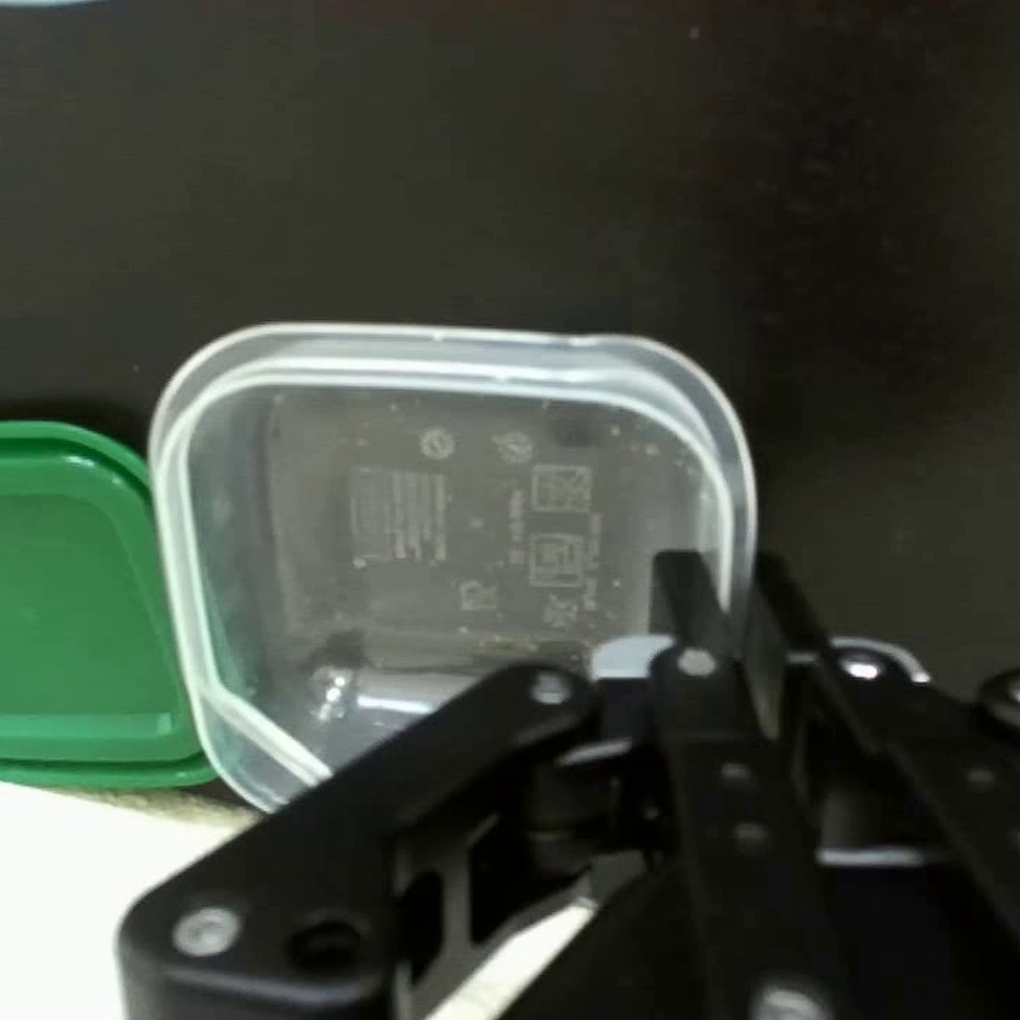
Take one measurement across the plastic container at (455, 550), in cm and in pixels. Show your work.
Physical size: about 10.4 cm
Edge pixels: (173, 605), (708, 375)
Size in pixels = sqrt((708 - 173)^2 + (605 - 375)^2) = 582 px
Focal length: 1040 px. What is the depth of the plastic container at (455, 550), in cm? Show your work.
Depth = focal length * physical size / size in pixels = 1040 * 10.4 / 582 = 18.6 cm
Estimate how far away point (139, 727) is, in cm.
23.0
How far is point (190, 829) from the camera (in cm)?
25.0
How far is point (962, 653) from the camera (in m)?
0.19
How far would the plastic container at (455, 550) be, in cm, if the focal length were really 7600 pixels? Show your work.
Depth = focal length * physical size / size in pixels = 7600 * 10.4 / 582 = 135.8 cm
